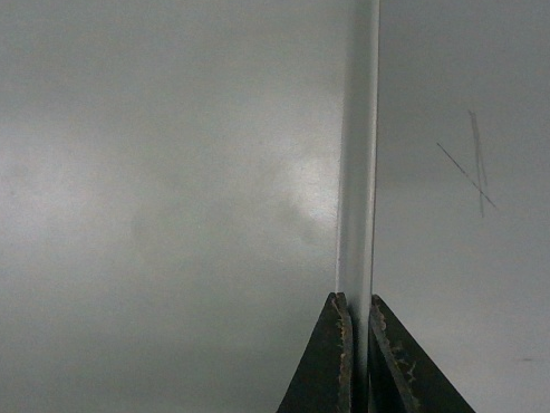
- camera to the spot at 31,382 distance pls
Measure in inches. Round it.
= 5
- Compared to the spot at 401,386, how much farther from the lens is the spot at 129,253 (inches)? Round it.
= 2
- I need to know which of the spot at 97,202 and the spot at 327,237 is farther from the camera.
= spot at 97,202
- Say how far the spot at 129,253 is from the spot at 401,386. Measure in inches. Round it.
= 3
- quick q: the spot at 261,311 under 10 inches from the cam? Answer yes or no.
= Yes
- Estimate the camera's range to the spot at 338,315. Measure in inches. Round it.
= 3
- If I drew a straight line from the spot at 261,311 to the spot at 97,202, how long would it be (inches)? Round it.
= 2
